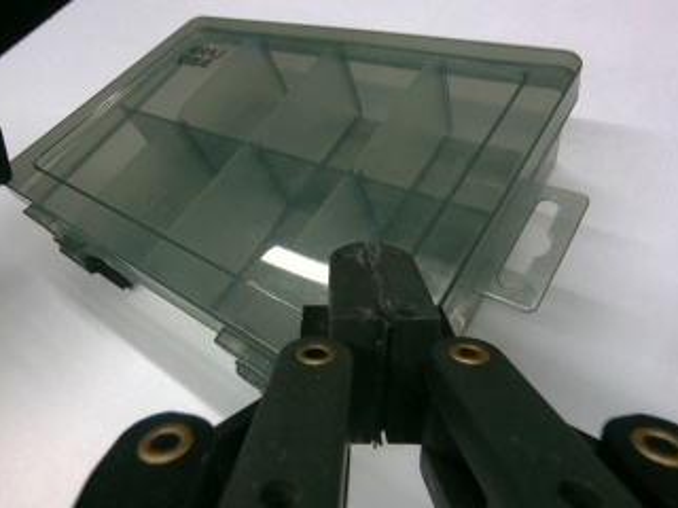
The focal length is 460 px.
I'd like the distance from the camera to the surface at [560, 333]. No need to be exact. Along the camera's viewing axis, the surface at [560, 333] is 15 centimetres out.
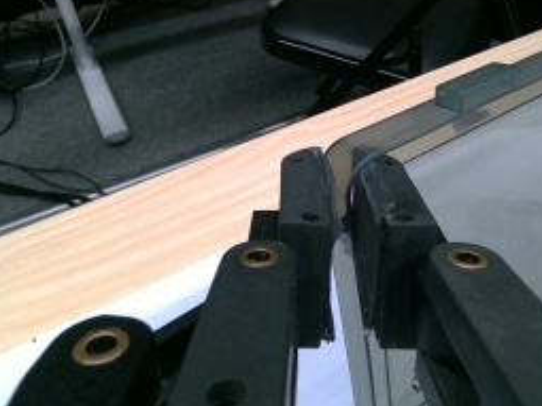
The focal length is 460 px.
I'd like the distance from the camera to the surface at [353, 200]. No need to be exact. Along the camera's viewing axis, the surface at [353, 200] is 10 centimetres out.
